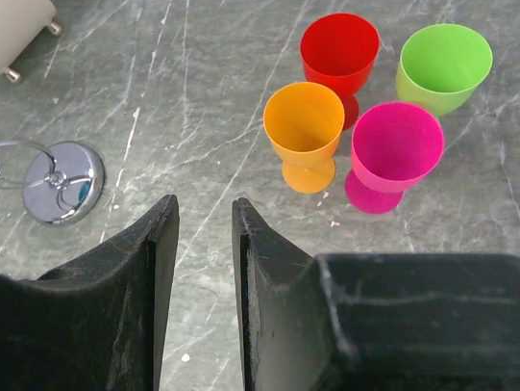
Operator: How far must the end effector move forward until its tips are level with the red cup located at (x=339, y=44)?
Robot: About 0.314 metres.
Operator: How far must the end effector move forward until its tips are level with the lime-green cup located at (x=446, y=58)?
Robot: About 0.272 metres.
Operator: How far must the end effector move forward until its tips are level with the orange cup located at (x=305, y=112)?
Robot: About 0.241 metres.
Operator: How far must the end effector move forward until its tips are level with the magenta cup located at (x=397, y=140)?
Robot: About 0.197 metres.
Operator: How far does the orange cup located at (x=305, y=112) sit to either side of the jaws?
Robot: Probably 0.103 metres to the right.
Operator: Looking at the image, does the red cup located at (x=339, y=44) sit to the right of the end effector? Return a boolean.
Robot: true
